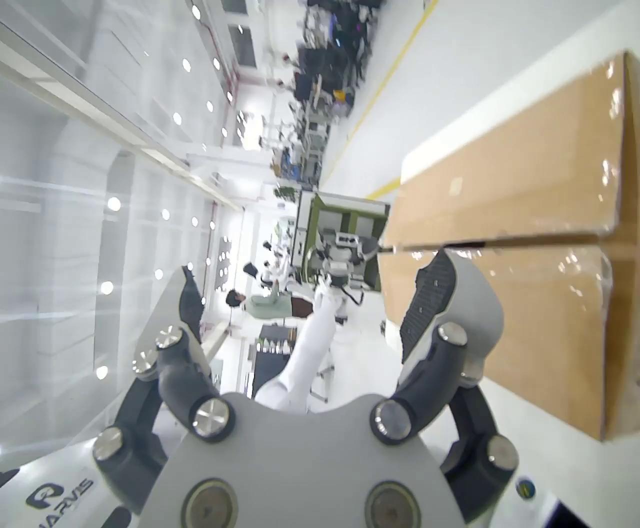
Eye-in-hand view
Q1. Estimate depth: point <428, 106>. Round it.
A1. 1.8 meters

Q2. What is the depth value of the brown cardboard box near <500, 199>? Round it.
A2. 0.2 meters

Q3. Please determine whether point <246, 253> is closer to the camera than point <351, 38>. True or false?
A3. False

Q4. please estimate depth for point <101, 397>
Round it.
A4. 4.2 meters

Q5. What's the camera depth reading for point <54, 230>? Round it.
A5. 3.3 meters

